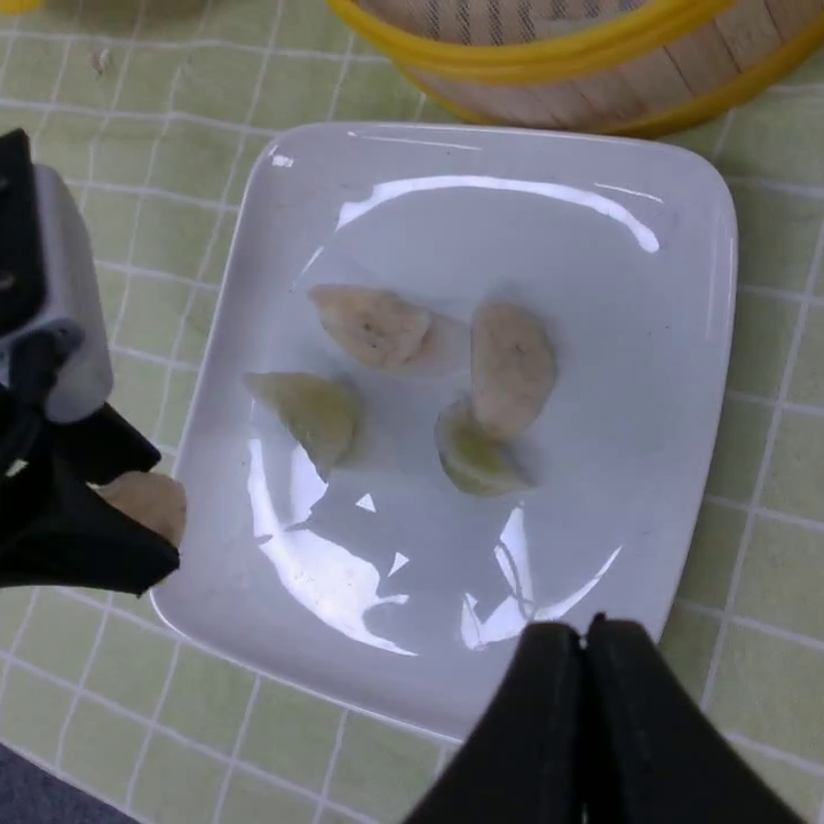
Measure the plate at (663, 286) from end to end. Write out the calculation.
True size ≈ 23.7 cm
Endpoints: (381, 715), (524, 131)
Size in the image = √((524 - 381)² + (715 - 131)²) = 601 px
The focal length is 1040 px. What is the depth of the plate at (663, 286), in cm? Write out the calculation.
Depth = focal length · true size / size in the image = 1040 · 23.7 / 601 = 41.0 cm
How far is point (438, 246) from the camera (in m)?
0.439
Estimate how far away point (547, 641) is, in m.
0.109
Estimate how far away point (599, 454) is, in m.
0.395
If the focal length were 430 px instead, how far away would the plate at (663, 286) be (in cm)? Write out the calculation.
Depth = focal length · true size / size in the image = 430 · 23.7 / 601 = 17.0 cm
